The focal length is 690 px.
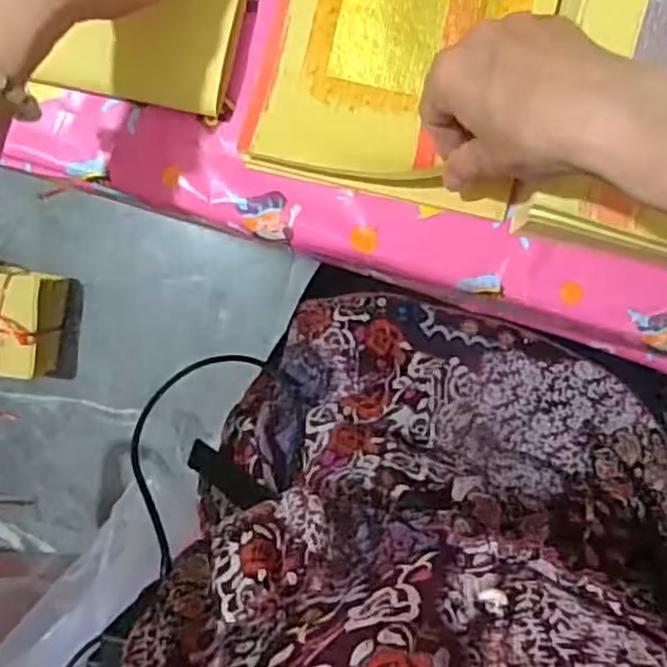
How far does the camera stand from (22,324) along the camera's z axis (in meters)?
1.094

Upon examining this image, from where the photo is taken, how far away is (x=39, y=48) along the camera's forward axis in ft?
0.981

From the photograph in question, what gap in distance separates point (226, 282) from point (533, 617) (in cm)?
94.4

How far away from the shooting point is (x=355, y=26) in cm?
39.9

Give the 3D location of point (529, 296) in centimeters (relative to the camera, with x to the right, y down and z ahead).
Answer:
(11.8, -2.3, 41.5)

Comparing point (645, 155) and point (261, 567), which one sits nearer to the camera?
point (645, 155)

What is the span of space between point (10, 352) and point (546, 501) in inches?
35.69

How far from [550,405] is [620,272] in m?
0.202

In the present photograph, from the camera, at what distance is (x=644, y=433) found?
0.575m

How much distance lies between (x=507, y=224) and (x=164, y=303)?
88.0cm

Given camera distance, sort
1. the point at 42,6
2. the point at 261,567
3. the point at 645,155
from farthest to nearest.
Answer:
the point at 261,567, the point at 42,6, the point at 645,155

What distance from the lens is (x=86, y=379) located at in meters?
1.221

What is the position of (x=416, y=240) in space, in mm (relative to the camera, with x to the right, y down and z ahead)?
(50, -57, 418)

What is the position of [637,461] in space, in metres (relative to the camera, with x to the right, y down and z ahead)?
(0.243, 0.100, 0.562)

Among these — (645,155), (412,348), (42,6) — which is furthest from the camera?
(412,348)

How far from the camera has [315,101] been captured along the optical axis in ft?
1.313

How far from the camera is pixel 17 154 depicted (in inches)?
17.12

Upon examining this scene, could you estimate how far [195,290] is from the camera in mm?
1192

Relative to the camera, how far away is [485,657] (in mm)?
282

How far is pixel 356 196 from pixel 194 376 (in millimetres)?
884

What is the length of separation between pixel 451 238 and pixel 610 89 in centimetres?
17.1

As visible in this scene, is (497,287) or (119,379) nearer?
(497,287)

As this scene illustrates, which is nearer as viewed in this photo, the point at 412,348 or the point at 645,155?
the point at 645,155
